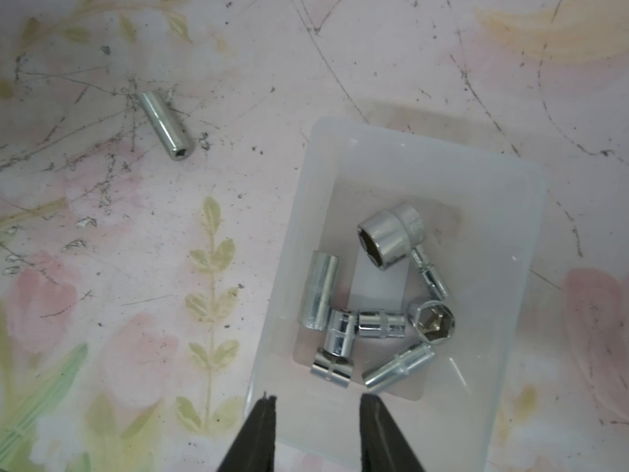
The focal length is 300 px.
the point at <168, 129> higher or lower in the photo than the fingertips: higher
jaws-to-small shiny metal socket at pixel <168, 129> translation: 11 centimetres to the left; 6 centimetres up; 16 centimetres forward
